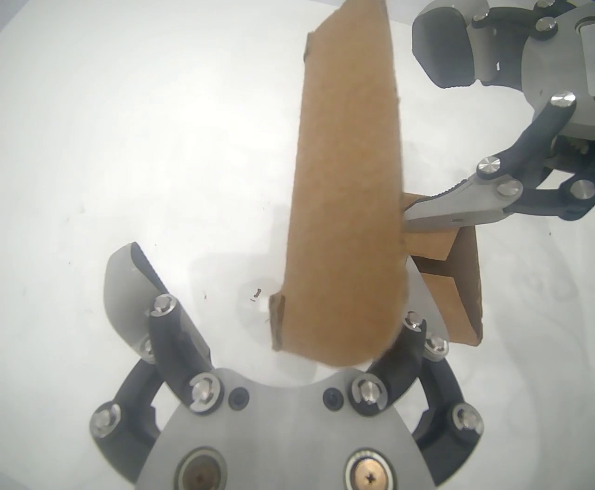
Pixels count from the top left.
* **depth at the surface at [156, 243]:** 194 mm
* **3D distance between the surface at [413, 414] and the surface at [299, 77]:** 348 mm
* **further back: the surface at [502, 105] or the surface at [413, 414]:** The surface at [502, 105]
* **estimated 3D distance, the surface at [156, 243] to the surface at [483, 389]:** 312 mm
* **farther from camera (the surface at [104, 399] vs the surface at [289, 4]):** The surface at [289, 4]
